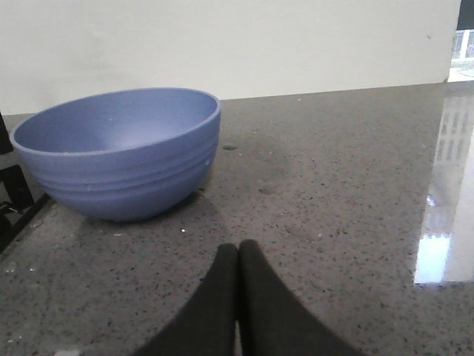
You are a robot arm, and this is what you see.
**Question:** The periwinkle ribbed bowl — depth in centimetres?
**Answer:** roughly 20.5 cm

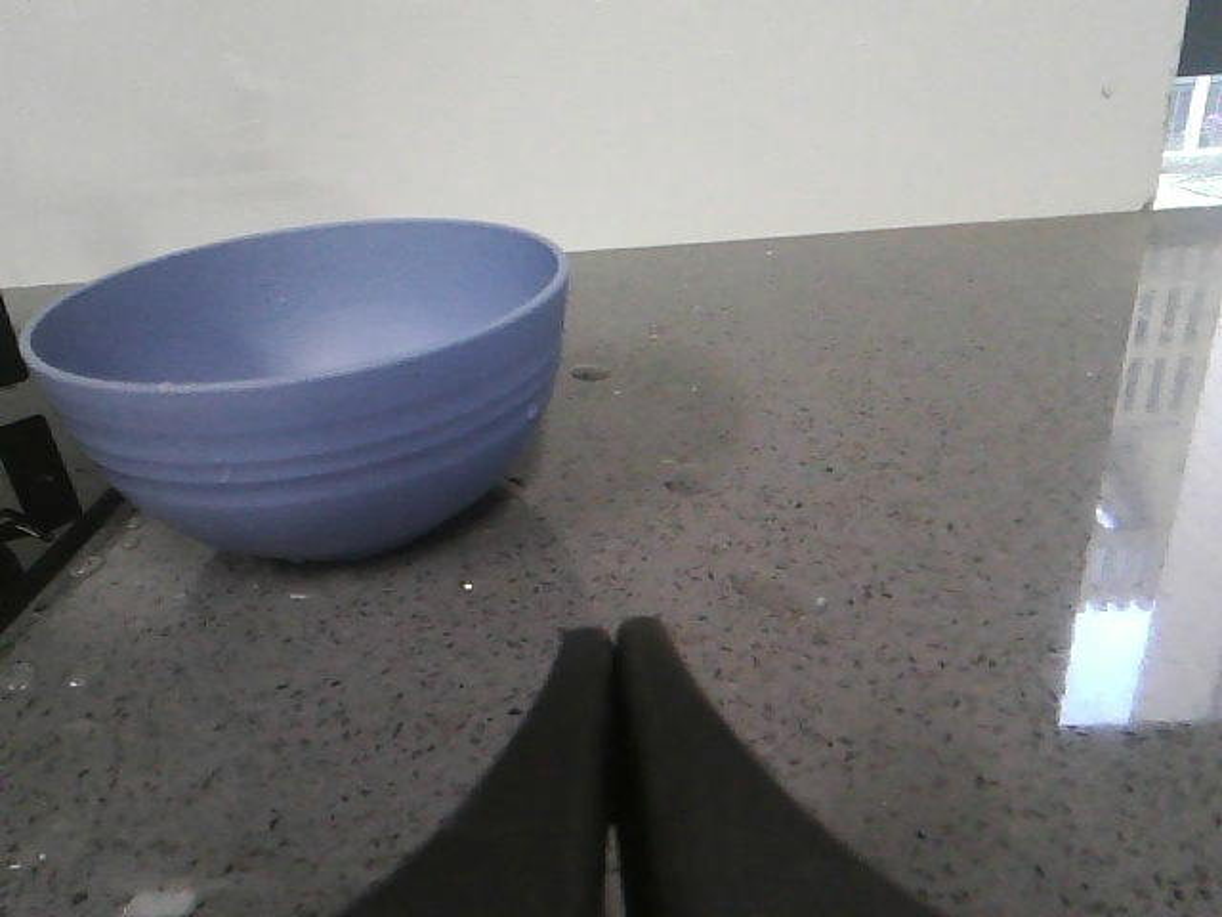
**Question:** The periwinkle ribbed bowl — depth in centimetres?
**Answer:** roughly 20.4 cm

